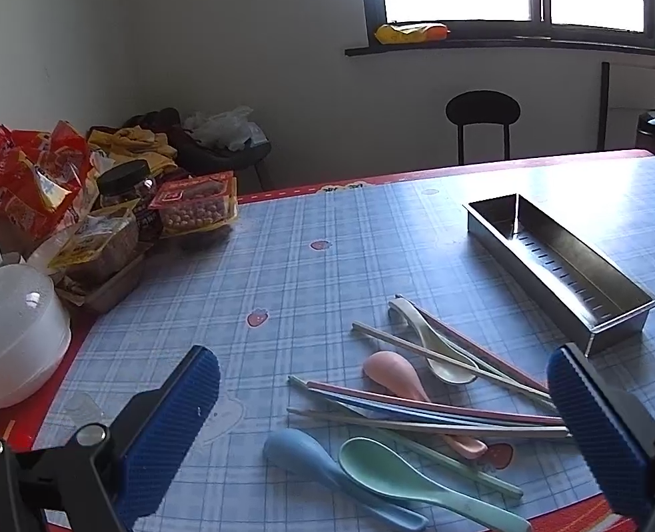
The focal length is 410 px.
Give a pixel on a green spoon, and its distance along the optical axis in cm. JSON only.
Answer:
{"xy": [418, 483], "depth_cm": 25.2}

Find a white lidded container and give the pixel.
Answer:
[7, 335]

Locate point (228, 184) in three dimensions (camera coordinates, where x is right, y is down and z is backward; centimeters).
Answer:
(-15.6, -12.4, -61.8)

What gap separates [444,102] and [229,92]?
2.496 ft

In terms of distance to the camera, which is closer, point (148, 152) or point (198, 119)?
point (148, 152)

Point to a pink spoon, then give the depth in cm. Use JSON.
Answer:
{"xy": [408, 381], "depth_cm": 33.0}

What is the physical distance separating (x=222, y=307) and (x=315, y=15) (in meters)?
1.128

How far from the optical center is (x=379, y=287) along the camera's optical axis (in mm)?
470

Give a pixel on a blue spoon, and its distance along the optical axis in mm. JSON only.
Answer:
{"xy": [317, 465], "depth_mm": 277}

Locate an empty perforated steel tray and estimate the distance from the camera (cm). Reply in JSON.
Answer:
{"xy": [557, 268], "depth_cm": 43.6}

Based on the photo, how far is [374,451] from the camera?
0.278m

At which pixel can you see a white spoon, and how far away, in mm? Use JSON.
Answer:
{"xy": [431, 335], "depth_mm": 371}

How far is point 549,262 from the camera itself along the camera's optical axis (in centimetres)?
44.9

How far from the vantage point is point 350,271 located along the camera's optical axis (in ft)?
1.659

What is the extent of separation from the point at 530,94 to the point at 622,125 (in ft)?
1.656

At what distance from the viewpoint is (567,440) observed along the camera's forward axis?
258 millimetres

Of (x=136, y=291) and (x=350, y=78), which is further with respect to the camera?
(x=350, y=78)

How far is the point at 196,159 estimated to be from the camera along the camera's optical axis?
1.106m

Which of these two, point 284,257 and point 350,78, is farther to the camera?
point 350,78

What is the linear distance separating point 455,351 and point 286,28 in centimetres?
124.6

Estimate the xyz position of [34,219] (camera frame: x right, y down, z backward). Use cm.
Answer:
(-53.5, -7.0, -60.1)

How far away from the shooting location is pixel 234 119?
116.1 cm

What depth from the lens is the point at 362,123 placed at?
137.5 cm
